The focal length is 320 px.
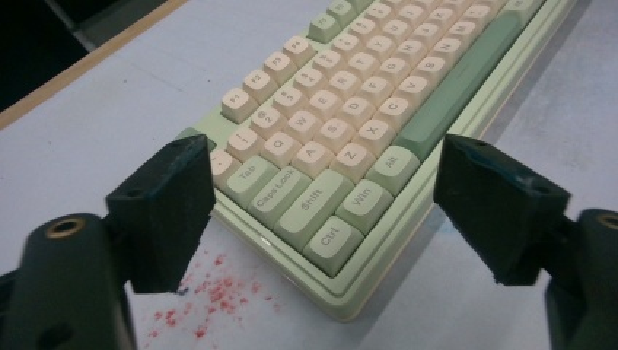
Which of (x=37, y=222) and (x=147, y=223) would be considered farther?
(x=37, y=222)

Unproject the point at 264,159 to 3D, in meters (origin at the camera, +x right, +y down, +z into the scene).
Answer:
(-0.024, -0.008, 0.166)

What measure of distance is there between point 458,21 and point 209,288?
22.0cm

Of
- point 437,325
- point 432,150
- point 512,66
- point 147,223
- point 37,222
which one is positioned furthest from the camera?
point 37,222

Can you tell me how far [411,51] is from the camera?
190mm

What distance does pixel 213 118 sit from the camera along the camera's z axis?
200 mm

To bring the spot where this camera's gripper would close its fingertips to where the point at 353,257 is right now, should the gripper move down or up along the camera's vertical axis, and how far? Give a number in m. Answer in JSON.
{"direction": "down", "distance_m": 0.039}

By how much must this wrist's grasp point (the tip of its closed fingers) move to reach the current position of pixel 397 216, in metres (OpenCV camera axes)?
(0.034, 0.023, 0.033)

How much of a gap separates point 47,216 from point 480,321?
0.281 m

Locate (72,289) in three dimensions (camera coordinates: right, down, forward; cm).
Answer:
(-4.1, 2.0, 5.5)

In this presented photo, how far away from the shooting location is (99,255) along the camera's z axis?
62 mm

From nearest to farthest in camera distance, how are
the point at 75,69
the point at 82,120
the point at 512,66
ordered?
the point at 512,66, the point at 82,120, the point at 75,69

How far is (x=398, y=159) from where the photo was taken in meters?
0.150

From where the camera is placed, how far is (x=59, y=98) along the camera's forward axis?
33.2 centimetres

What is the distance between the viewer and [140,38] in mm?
370

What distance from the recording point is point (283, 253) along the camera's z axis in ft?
0.466

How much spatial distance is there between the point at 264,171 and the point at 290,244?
0.041 m

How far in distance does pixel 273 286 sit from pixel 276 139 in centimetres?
7.7

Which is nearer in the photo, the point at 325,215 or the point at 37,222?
the point at 325,215

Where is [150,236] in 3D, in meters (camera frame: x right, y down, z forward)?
(-0.037, 0.014, 0.073)

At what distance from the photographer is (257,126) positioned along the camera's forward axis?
0.586ft

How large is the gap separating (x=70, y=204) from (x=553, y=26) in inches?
13.70

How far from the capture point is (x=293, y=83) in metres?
0.194

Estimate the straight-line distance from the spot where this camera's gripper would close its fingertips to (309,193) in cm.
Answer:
4.4

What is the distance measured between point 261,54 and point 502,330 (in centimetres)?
26.4

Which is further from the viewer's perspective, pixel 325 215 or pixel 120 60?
pixel 120 60

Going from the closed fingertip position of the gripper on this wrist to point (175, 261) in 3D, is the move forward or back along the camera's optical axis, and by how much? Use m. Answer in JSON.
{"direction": "back", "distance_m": 0.027}
